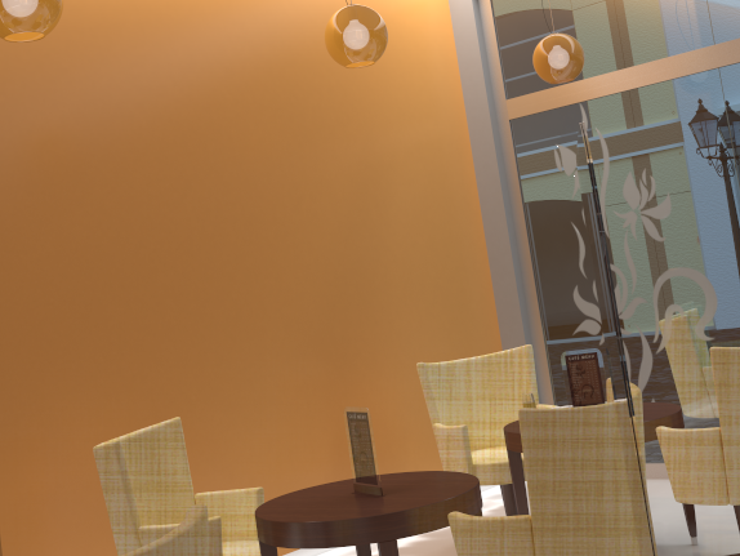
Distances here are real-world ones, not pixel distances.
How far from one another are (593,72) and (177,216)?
311 cm

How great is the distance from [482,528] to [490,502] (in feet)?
12.5

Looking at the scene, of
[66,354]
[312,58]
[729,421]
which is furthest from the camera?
[312,58]

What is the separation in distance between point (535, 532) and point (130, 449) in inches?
79.0

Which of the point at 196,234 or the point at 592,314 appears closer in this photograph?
the point at 196,234

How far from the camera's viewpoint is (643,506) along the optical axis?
0.50 m

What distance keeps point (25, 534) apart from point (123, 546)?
2.77ft

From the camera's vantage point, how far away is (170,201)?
6016mm

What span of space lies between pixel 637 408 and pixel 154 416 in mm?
2761

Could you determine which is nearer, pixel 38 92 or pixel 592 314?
pixel 38 92

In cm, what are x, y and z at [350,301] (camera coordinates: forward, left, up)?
(699, 12, -14)

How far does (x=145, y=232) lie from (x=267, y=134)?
112 centimetres

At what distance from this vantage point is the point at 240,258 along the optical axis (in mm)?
6345

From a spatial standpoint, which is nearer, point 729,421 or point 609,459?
point 609,459

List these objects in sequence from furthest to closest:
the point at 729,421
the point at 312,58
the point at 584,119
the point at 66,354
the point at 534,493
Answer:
the point at 584,119
the point at 312,58
the point at 66,354
the point at 729,421
the point at 534,493

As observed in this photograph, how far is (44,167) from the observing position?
5448 millimetres

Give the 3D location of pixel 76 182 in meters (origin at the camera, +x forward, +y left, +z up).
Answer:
(5.58, 1.45, 0.47)

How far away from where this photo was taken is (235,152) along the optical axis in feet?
21.0

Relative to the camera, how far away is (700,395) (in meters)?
7.29

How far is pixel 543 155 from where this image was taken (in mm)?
7866

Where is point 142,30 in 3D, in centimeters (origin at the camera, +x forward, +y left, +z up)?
(600, 122, 132)

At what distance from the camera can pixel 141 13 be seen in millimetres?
6000

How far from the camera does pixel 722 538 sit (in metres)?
5.82
